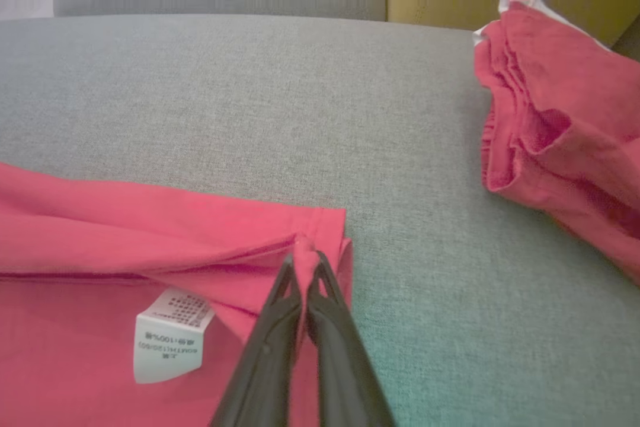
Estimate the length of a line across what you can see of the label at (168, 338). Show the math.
True span ≈ 2.5 cm
Edge pixels: (135, 330), (203, 347)
Apparent span = √((203 − 135)² + (347 − 330)²) = 70 px
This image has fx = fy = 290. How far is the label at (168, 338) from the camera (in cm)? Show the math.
Distance from the camera = focal length × true span ÷ apparent span = 290 × 2.5 ÷ 70 = 10.4 cm
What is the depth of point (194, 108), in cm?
20.6
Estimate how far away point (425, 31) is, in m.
0.285
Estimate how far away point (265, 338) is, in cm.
6.6
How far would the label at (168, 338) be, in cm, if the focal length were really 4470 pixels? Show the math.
Distance from the camera = focal length × true span ÷ apparent span = 4470 × 2.5 ÷ 70 = 159.6 cm
